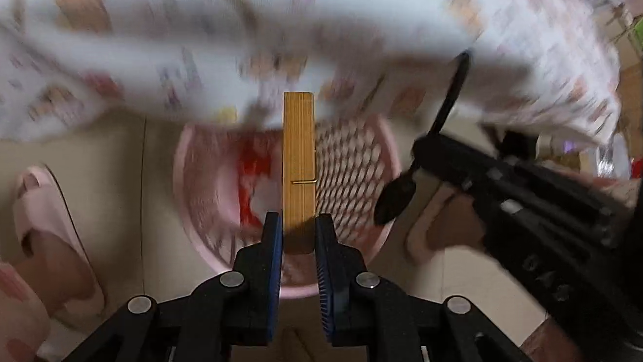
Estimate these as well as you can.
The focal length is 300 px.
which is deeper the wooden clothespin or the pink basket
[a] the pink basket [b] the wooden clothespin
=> [a] the pink basket
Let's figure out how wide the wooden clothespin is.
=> 1.5cm
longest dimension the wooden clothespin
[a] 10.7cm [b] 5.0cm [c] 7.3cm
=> [c] 7.3cm
